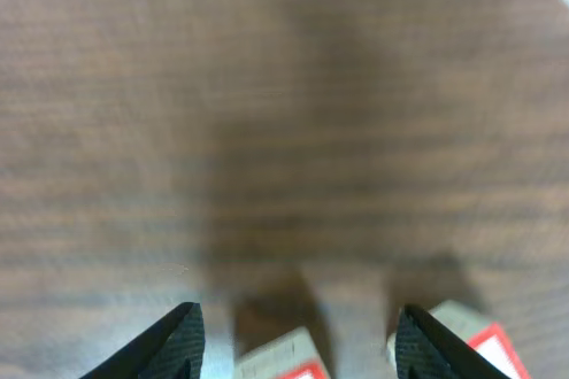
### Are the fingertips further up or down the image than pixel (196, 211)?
Down.

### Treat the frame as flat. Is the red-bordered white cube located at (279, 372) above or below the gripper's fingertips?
Below.

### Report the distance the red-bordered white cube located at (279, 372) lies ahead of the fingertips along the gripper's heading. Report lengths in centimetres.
0.5 cm.

